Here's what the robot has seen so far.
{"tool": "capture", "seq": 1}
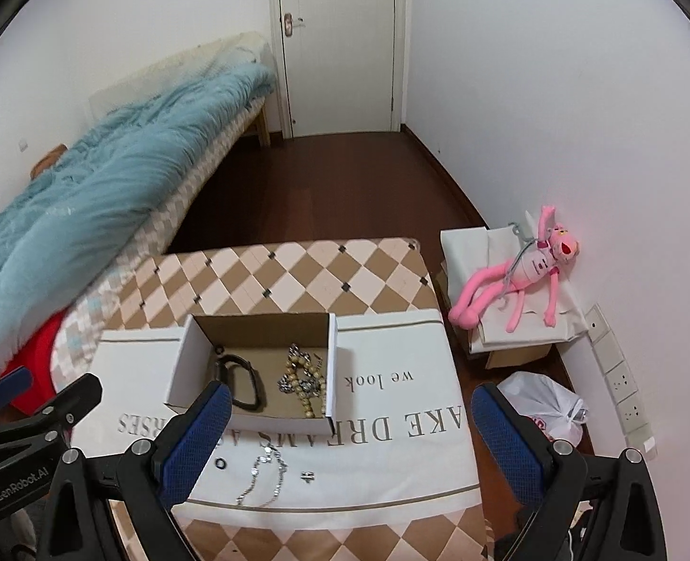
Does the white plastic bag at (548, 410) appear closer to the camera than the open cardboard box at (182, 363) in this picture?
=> No
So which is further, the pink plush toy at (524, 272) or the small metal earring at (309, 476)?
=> pink plush toy
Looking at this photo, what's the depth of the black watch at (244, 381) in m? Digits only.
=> 0.336
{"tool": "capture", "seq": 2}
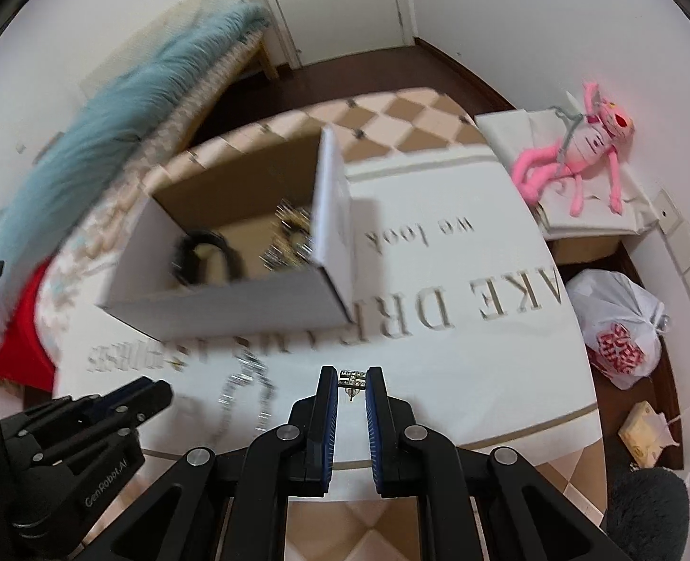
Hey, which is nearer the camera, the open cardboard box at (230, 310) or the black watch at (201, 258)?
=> open cardboard box
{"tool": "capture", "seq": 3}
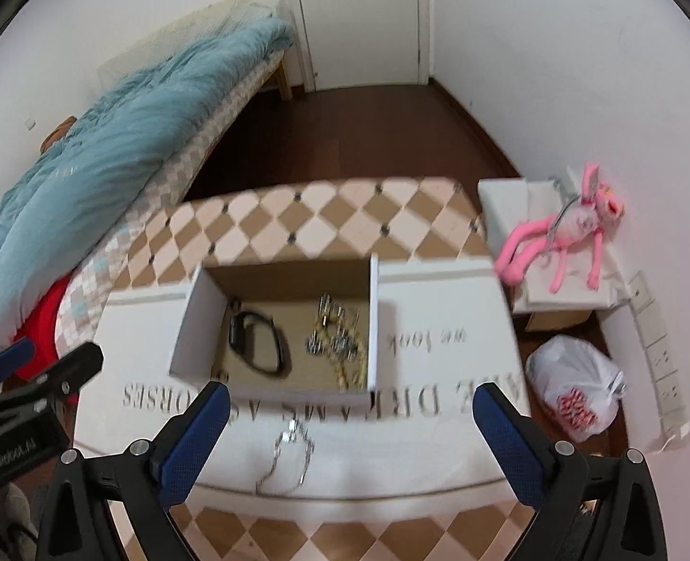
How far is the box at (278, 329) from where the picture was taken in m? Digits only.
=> 0.304
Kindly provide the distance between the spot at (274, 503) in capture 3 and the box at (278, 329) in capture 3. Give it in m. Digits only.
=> 0.178
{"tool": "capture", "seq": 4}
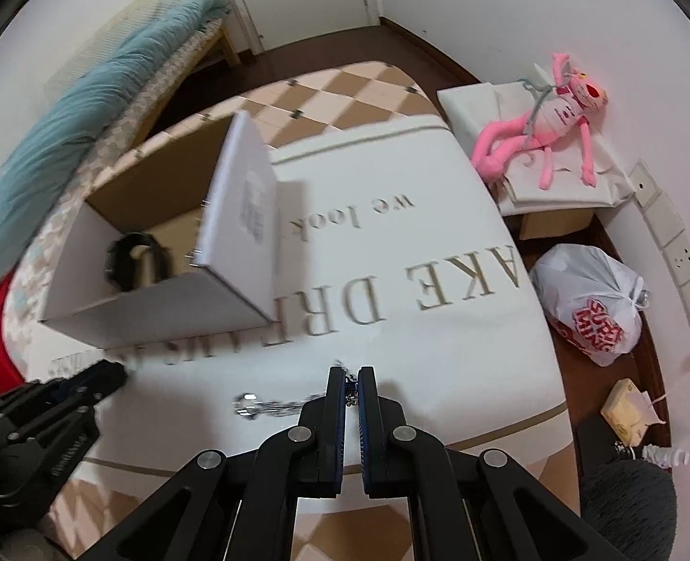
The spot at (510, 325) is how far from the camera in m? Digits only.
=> 0.141
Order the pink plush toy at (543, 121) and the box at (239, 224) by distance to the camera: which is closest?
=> box
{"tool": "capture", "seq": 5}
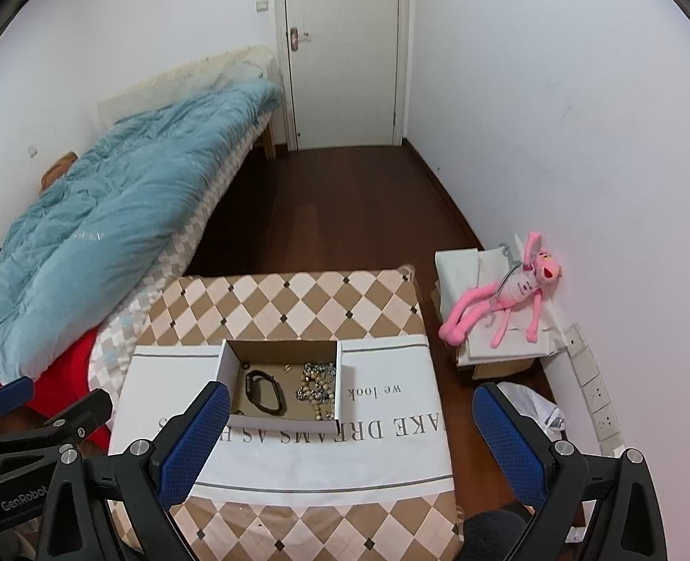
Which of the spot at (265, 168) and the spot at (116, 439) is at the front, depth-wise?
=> spot at (116, 439)
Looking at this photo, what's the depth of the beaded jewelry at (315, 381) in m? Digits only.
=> 0.435
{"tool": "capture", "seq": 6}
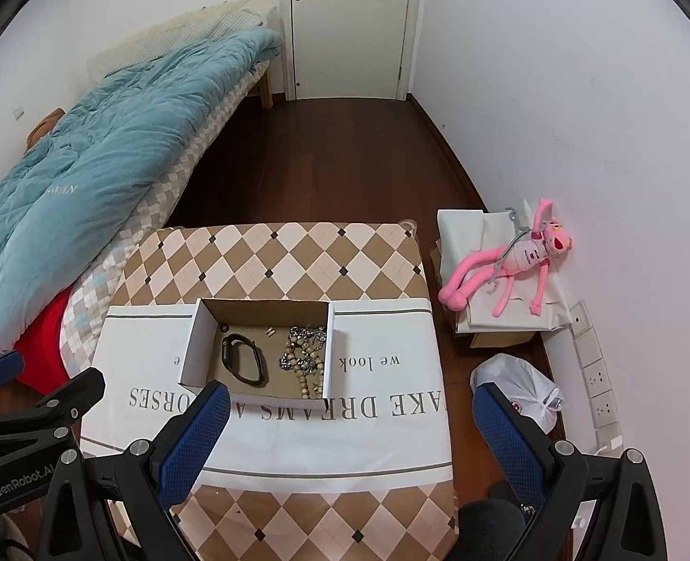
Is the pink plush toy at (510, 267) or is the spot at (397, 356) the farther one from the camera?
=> pink plush toy at (510, 267)
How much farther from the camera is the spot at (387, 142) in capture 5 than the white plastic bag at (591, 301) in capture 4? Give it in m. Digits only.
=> 1.867
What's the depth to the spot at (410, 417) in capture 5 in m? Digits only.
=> 0.397
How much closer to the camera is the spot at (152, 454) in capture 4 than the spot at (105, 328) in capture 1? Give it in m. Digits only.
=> 0.256
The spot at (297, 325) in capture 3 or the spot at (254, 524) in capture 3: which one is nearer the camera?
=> spot at (254, 524) in capture 3
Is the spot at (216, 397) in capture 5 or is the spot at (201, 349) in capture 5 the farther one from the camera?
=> spot at (201, 349) in capture 5
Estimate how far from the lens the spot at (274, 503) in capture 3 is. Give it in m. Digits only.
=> 0.203
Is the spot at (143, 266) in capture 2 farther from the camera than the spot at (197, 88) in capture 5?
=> No
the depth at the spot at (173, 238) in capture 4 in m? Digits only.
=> 0.215
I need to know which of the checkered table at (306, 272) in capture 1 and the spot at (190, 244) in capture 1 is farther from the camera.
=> spot at (190, 244) in capture 1
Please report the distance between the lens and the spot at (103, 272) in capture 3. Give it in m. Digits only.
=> 0.382
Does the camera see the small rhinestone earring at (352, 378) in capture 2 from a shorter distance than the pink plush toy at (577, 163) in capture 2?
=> Yes
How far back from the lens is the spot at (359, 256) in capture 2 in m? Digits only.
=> 0.212
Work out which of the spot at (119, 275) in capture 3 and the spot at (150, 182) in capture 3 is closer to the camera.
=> spot at (119, 275) in capture 3
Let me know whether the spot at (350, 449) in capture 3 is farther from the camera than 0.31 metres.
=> No
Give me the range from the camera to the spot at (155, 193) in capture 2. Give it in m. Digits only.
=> 0.221
